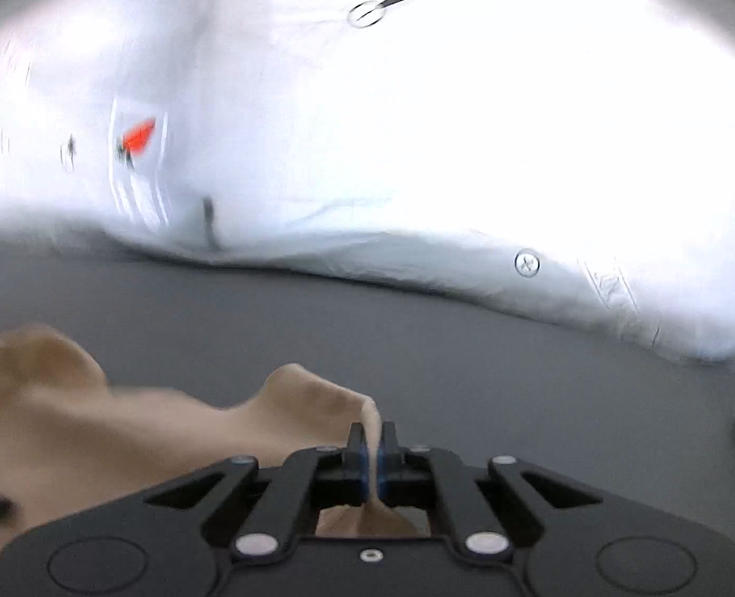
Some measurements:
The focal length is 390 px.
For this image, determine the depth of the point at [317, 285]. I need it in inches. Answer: 15.8 in
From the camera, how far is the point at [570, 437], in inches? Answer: 9.9 in
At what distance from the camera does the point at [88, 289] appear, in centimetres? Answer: 36.2 cm
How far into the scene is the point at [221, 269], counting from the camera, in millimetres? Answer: 414 mm
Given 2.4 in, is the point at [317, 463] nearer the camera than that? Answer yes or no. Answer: no
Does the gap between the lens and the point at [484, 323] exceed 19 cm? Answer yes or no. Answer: yes
